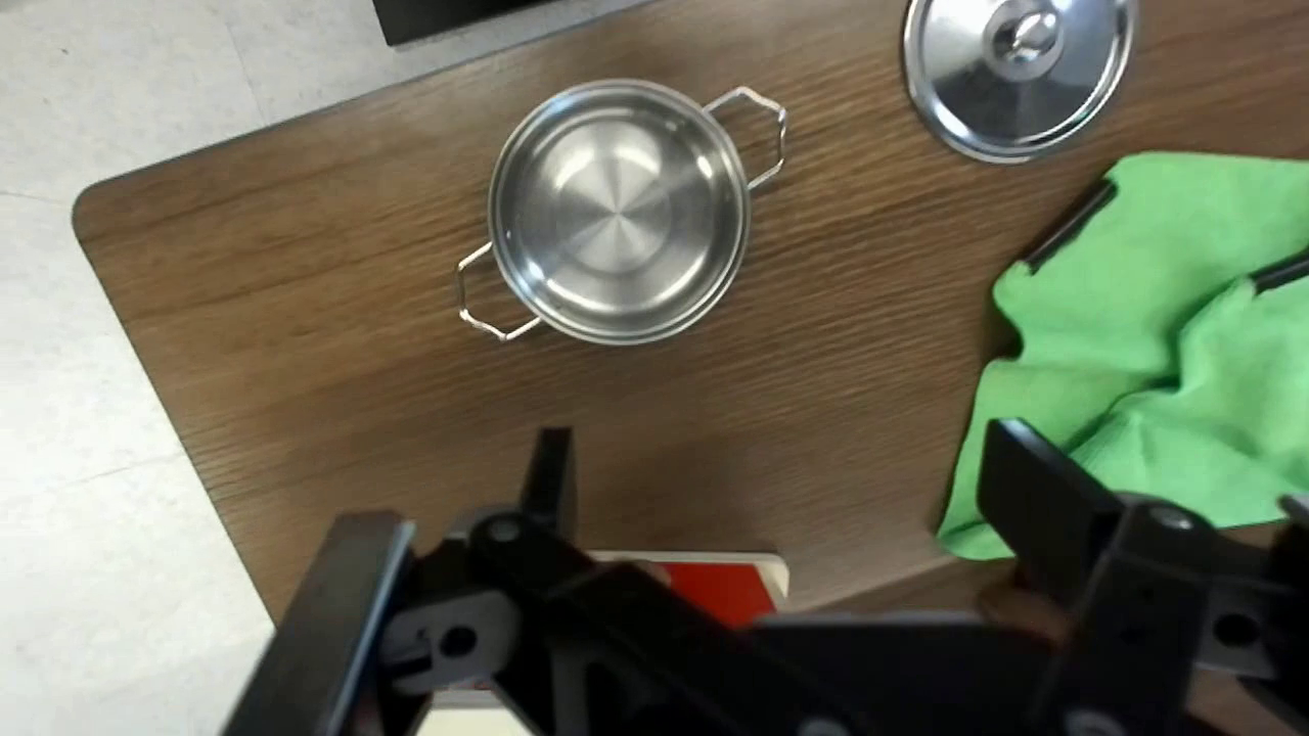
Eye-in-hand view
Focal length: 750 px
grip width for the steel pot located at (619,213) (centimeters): 10.0
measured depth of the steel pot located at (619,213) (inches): 12.0
